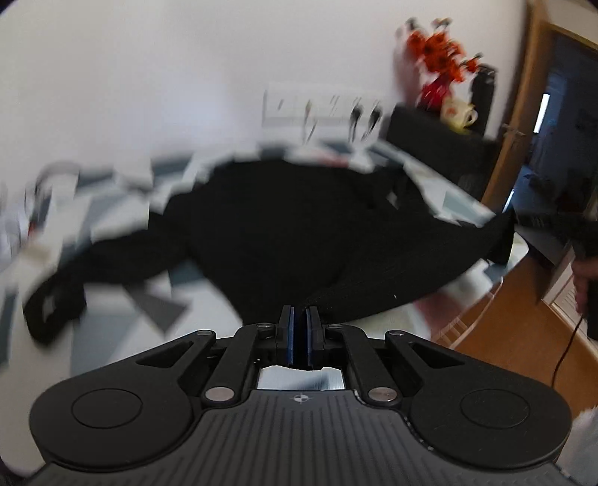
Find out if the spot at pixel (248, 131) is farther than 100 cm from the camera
No.
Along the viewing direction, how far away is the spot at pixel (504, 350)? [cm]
Around 110.1 cm.
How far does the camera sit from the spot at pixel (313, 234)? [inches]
I'd estimate 16.3 in.
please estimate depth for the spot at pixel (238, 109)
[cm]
Looks like 61.9 cm.
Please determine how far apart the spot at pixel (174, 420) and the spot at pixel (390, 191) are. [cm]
It comes to 55.2 cm.
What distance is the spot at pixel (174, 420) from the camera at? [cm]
Its depth is about 4.6 cm.
